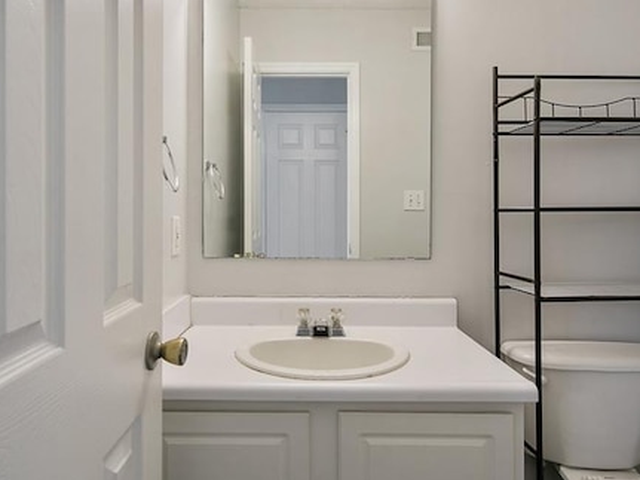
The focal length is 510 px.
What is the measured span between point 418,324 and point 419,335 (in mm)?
85

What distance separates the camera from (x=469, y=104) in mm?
1670

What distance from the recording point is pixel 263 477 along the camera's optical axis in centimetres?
114

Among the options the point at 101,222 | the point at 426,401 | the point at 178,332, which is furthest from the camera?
the point at 178,332

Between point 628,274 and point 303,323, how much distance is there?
108 cm

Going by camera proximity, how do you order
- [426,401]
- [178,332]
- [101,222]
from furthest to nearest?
1. [178,332]
2. [426,401]
3. [101,222]

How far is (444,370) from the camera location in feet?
4.06

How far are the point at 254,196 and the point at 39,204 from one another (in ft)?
4.04

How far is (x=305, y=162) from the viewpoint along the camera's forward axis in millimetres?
1667

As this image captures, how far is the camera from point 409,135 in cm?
166

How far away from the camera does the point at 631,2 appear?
5.47 feet

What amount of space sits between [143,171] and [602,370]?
133cm

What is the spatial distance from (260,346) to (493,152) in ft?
3.06

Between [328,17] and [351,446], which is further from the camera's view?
[328,17]

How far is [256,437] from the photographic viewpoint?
1137 mm

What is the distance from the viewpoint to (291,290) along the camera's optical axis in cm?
170

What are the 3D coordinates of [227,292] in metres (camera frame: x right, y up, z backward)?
(-0.31, -0.17, -1.69)

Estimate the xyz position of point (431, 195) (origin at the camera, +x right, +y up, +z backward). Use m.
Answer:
(0.36, 0.15, -1.68)

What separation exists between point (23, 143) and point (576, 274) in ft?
5.60

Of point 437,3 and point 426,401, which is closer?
point 426,401

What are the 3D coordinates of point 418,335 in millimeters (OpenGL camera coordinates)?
(295, -286, -1579)

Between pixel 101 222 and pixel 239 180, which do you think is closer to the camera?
pixel 101 222

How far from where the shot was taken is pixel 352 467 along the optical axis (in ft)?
3.76
